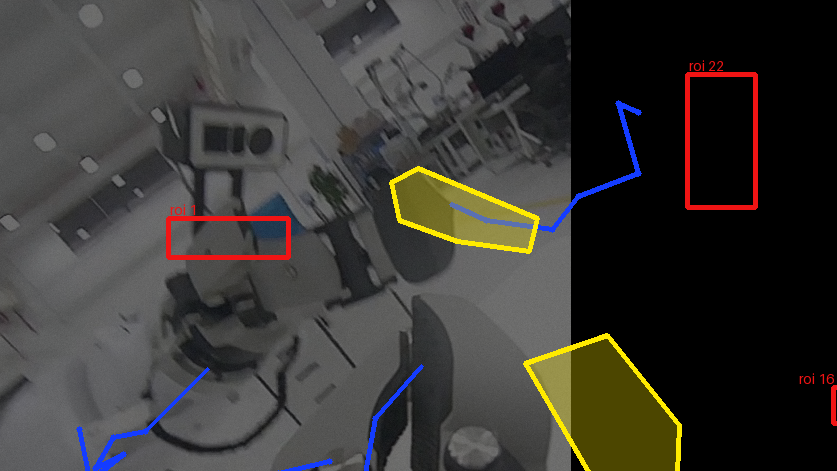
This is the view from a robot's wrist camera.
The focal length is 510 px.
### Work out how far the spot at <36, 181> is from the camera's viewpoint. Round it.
It's about 691 centimetres away.

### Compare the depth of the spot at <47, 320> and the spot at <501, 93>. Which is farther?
Probably the spot at <47, 320>.

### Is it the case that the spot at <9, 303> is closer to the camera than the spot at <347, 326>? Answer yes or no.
No

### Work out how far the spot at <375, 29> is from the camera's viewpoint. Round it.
It's about 725 centimetres away.

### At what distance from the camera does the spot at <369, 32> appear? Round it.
Its depth is about 725 centimetres.

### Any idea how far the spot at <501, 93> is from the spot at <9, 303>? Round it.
I'd say 619 centimetres.

